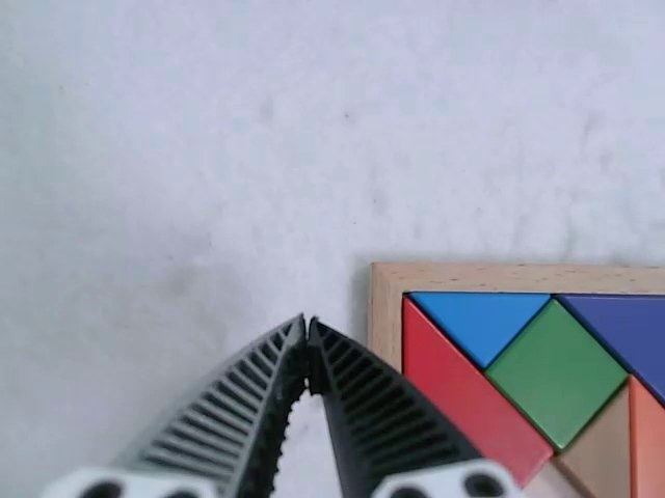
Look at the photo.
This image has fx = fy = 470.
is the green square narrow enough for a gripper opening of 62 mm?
Yes.
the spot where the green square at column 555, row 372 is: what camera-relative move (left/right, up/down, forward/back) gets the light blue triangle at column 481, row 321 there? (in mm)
23 mm right / 16 mm down / 1 mm back.
